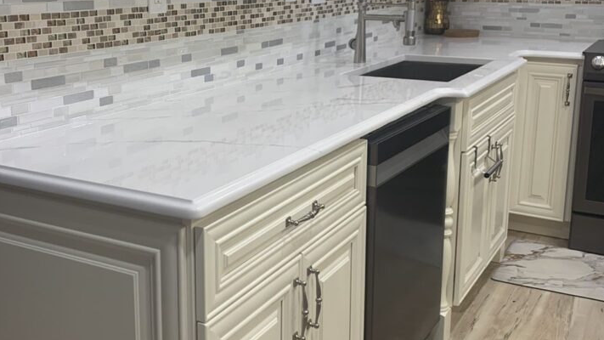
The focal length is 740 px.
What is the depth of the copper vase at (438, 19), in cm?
387.3
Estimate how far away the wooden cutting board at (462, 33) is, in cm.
383.4
